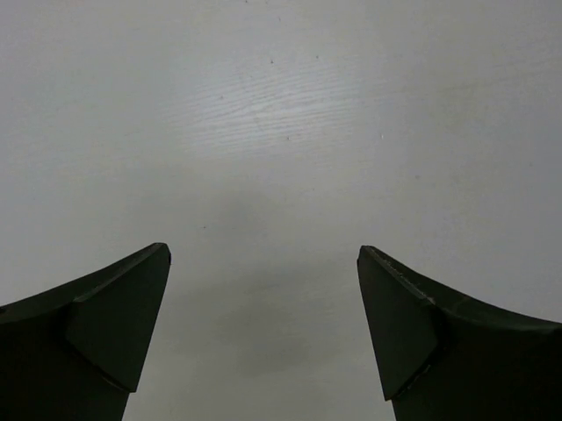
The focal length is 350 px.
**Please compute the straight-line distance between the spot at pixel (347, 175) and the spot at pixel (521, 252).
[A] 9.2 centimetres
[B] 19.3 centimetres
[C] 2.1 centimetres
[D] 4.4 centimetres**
[B]

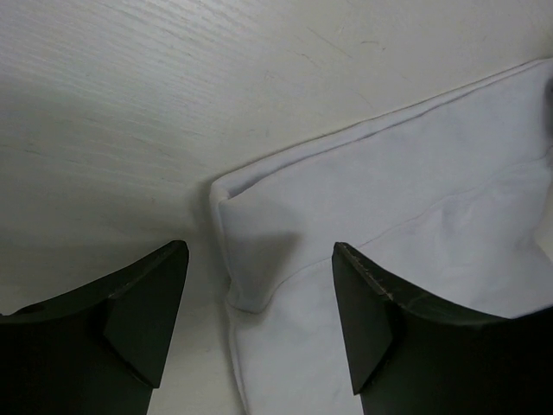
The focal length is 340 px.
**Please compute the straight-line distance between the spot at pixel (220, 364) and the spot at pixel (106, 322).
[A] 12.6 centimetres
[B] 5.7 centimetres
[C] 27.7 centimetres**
[A]

